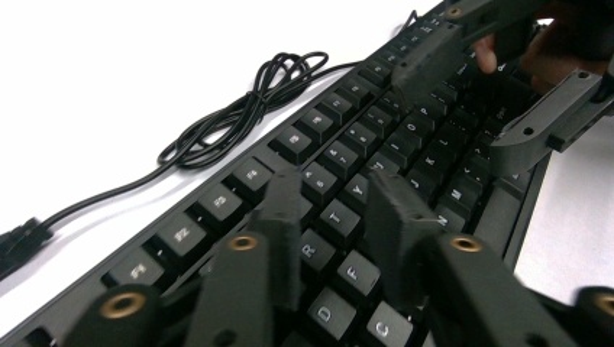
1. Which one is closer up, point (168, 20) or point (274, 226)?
point (274, 226)
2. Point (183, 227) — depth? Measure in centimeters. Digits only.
11.9
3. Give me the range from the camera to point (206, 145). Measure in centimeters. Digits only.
16.5
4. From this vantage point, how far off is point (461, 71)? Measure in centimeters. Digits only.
21.8
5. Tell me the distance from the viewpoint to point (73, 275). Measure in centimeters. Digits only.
12.4
